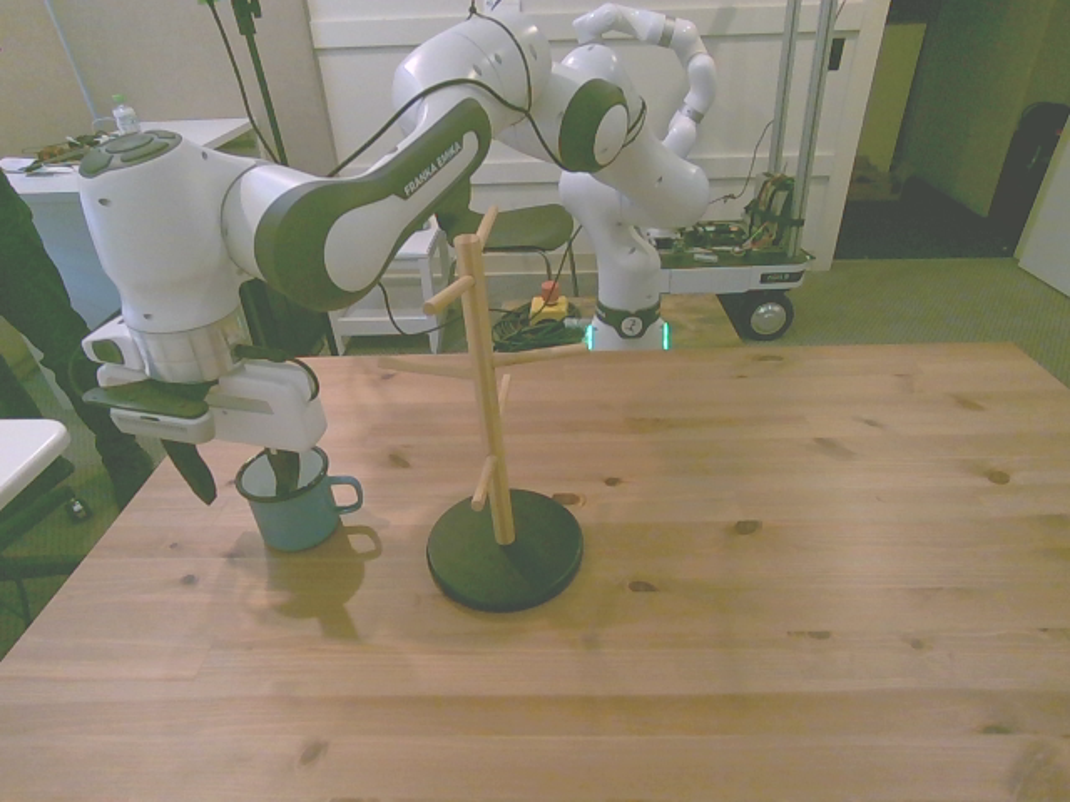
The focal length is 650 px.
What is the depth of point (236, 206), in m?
0.499
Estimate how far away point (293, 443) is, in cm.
56.4
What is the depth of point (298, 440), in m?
0.560
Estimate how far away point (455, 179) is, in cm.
57.8
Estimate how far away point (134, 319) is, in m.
0.492
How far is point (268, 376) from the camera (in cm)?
53.4
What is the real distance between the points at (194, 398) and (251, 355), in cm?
7.7
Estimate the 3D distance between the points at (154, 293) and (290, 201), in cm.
12.2
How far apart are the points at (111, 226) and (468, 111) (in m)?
0.300
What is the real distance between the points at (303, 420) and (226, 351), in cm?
8.2
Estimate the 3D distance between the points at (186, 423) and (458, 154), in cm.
34.1
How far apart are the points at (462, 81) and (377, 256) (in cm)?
21.1
